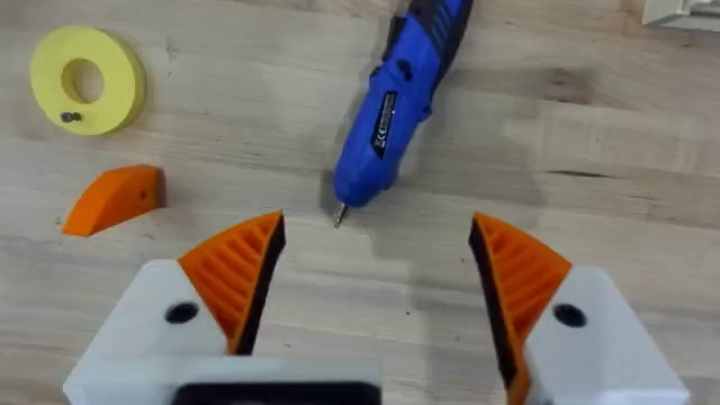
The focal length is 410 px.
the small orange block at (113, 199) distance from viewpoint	12 inches
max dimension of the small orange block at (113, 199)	4 inches
